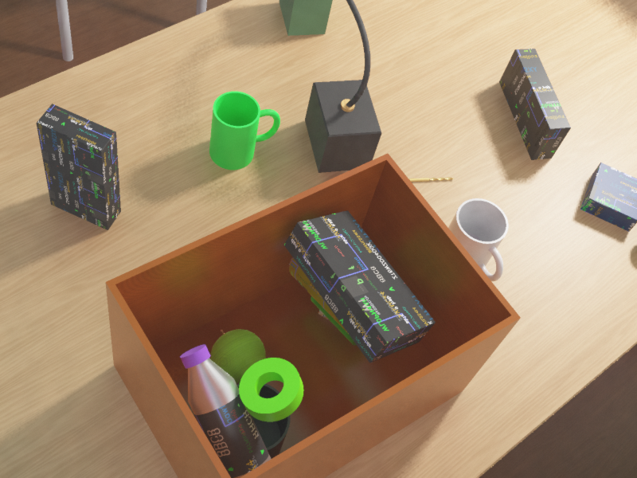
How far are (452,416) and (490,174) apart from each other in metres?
0.42

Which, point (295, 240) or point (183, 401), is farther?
point (295, 240)

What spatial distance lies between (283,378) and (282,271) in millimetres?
252

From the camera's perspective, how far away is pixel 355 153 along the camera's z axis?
1.29 metres

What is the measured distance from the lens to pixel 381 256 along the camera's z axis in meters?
1.04

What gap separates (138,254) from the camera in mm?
1189

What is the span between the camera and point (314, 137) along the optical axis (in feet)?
4.31

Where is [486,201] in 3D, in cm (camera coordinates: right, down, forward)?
(23.8, -5.4, 122.5)

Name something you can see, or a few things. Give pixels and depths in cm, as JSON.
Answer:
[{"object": "mug", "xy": [482, 228], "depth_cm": 127.2}]

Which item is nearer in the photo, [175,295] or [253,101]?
[175,295]

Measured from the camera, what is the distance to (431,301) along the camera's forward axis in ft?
3.66

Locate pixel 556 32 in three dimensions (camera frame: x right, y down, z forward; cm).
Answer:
(43.2, -37.5, 156.6)

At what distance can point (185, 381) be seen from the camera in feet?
3.61

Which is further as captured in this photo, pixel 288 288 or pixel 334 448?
pixel 288 288

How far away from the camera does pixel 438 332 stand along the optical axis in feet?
3.71

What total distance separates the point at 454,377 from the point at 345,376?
167mm

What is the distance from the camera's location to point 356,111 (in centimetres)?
126.8

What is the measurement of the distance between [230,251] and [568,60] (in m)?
0.82
